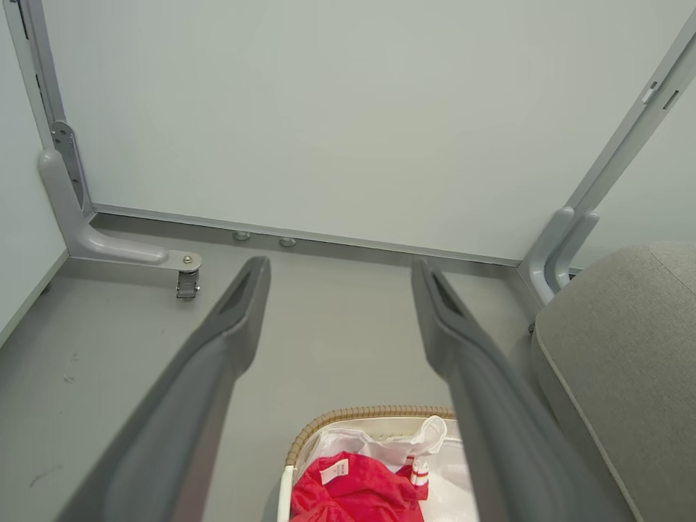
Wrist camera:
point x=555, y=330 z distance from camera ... 22.9 in
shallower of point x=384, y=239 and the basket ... the basket
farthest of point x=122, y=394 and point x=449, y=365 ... point x=122, y=394
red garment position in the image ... x=358, y=494
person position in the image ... person not visible
